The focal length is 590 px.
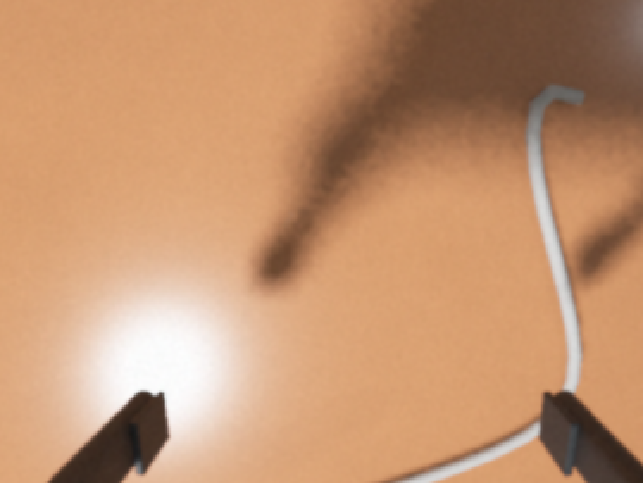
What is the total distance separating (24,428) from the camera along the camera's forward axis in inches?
8.80

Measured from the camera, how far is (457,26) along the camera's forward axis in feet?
0.63

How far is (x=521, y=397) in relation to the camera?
0.21 m

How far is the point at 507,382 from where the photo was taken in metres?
0.21

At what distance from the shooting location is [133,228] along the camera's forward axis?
208 mm

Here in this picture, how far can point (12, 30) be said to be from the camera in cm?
20.0

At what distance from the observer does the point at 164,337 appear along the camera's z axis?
214 mm

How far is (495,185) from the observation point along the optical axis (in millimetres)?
200
